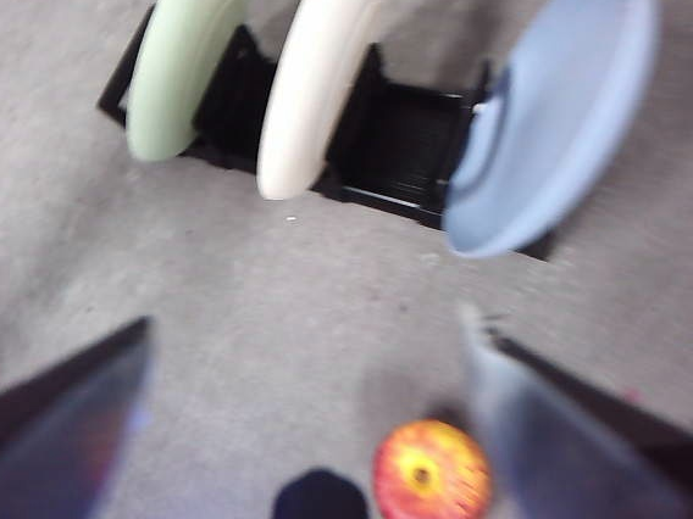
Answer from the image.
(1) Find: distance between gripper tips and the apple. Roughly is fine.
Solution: 8 centimetres
